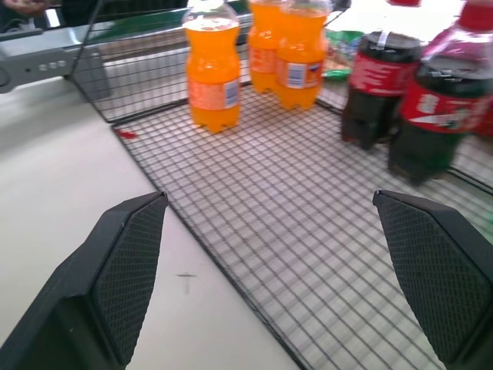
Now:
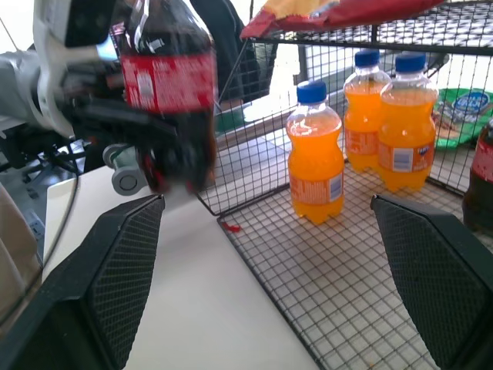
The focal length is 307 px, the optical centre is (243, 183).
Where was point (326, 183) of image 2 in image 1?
[222, 88]
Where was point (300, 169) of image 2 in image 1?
[197, 71]
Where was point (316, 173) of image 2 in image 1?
[212, 74]
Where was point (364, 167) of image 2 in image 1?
[265, 89]
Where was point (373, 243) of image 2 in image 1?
[263, 150]
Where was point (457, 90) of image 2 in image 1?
[354, 33]
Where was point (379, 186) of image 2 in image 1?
[276, 105]
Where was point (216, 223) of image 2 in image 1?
[110, 129]
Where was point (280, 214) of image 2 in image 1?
[178, 124]
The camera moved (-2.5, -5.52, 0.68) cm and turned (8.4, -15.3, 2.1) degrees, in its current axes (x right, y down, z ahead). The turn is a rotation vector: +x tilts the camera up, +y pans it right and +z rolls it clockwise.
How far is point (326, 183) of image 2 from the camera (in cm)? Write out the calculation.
Match in image 1: (222, 88)
Lens distortion: small
With the camera's turn undone = (222, 88) rotated by (-8.4, 15.3, -2.1) degrees = (302, 134)
Parallax in y = 134 − 183 = -49 px
Pixels from centre = 134 − 183 = -49 px
Depth = (focal length × move down − pixels from centre × move ahead) / parallax = (307 × (-5.52) − (-49) × 0.68) / (-49) = (-1694.64 − (-33.32)) / (-49) = -1661.32 / (-49) = 33.9 cm
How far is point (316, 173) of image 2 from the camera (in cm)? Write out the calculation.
Match in image 1: (212, 74)
Lens distortion: small
With the camera's turn undone = (212, 74) rotated by (-8.4, 15.3, -2.1) degrees = (291, 122)
Parallax in y = 122 − 173 = -51 px
Pixels from centre = 122 − 183 = -61 px
Depth = (focal length × move down − pixels from centre × move ahead) / parallax = (307 × (-5.52) − (-61) × 0.68) / (-51) = (-1694.64 − (-41.48)) / (-51) = -1653.16 / (-51) = 32.4 cm
